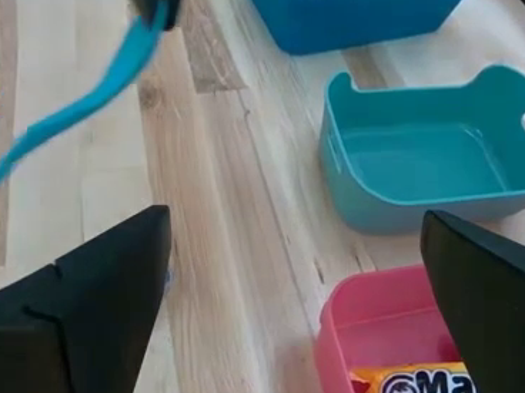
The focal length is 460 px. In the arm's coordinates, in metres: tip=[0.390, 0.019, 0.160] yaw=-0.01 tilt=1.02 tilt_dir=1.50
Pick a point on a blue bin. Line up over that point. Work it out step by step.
Blue bin: at (358, 16)
Going straight down, the gripper lands at: (242, 379)
Offset right in the image ≈ 0.085 m
Offset up in the image ≈ 0.263 m
Image right, in the arm's axes = (cos(yaw), sin(yaw)) = (cos(-0.01), sin(-0.01)) = (1.000, -0.010)
Image up, in the arm's axes = (-sin(yaw), cos(yaw)) = (0.010, 1.000)
Move = offset right × image right + offset up × image up = 0.085 × (1.000, -0.010) + 0.263 × (0.010, 1.000) = (0.088, 0.262) m
Target = tip + move = (0.390, 0.019) + (0.088, 0.262) = (0.478, 0.281) m
Distance to move = √(0.088² + 0.262²) = 0.276 m
Lined up before the move (within 0.02 m)? 0.276 ≥ 0.02, so no
